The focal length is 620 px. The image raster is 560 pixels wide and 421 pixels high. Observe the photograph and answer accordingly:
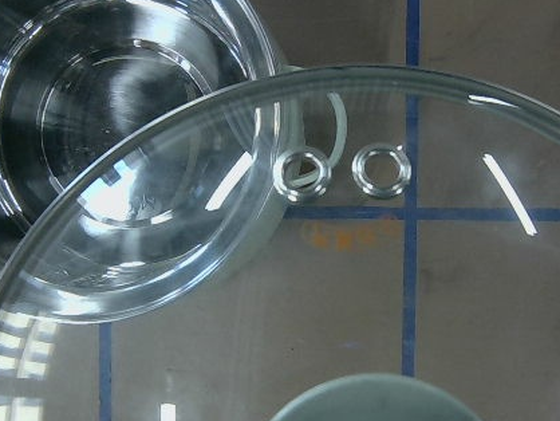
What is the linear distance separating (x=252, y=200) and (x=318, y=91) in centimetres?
11.6

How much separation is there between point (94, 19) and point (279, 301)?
24.0 cm

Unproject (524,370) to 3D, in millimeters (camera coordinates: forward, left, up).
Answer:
(447, -183, -120)

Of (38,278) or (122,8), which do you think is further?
(122,8)

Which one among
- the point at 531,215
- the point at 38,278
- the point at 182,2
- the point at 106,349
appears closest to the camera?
the point at 38,278

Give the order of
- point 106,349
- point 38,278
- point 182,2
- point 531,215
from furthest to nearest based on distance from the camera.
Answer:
point 106,349
point 531,215
point 182,2
point 38,278

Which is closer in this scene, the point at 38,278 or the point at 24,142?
the point at 38,278

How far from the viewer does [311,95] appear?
7.74 inches

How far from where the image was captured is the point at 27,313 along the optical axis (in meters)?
0.196

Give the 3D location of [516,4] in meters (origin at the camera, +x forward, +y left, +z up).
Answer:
(0.464, -0.181, 0.158)

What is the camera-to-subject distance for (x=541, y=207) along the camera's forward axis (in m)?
0.446

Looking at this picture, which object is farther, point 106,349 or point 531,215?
point 106,349

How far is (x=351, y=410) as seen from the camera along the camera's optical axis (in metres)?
0.145

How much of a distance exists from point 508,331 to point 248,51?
0.279 meters

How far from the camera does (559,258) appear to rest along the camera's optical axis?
440 millimetres

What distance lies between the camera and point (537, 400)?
1.454 feet

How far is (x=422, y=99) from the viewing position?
7.56 inches

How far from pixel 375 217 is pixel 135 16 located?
0.225 metres

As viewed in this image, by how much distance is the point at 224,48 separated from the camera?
1.423ft

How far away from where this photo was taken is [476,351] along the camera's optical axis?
45.8 cm

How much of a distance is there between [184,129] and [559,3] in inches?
14.96

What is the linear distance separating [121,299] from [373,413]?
211 mm

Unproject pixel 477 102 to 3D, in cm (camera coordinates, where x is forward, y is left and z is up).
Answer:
(18.7, -6.1, 3.3)
